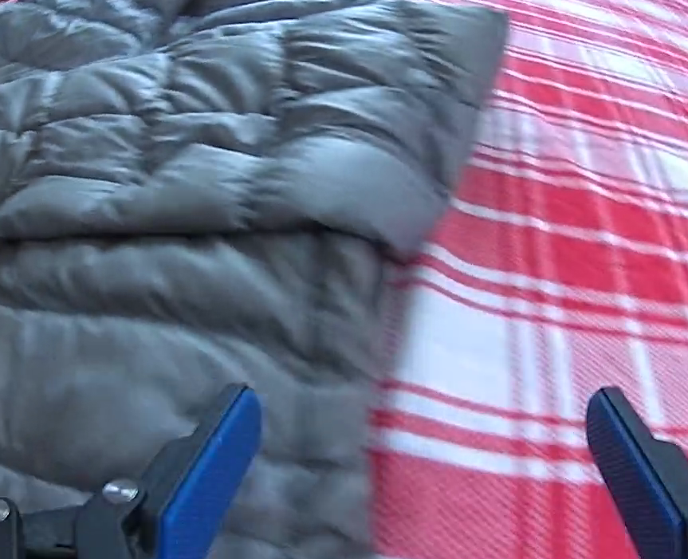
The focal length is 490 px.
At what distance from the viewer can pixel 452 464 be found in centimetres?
14.5

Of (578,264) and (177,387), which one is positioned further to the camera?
(578,264)

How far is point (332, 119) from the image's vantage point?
195mm

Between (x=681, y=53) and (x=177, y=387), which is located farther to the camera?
(x=681, y=53)

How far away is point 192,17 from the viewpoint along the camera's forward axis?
336 millimetres

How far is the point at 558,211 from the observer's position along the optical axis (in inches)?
9.05

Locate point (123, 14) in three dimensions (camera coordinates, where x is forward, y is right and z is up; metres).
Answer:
(0.309, -0.177, 0.198)

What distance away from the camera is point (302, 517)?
4.51 inches

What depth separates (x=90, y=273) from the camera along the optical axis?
14.8 cm

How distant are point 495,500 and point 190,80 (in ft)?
0.755

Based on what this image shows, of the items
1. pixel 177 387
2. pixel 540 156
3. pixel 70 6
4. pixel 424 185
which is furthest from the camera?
pixel 70 6

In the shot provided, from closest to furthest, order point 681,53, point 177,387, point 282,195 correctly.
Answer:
point 177,387 → point 282,195 → point 681,53

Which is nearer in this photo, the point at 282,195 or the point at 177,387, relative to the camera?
the point at 177,387

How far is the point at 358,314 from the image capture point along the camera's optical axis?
0.150 metres

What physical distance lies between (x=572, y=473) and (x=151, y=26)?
38.4 centimetres

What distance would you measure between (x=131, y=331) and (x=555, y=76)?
344 mm

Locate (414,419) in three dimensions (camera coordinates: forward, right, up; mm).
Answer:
(154, 22, -46)

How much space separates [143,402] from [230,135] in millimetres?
120

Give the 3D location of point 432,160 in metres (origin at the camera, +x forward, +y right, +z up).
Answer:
(0.203, 0.037, 0.051)

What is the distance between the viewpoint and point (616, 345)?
17.6 cm

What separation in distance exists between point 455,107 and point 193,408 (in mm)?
172

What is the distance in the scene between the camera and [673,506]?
0.205 ft
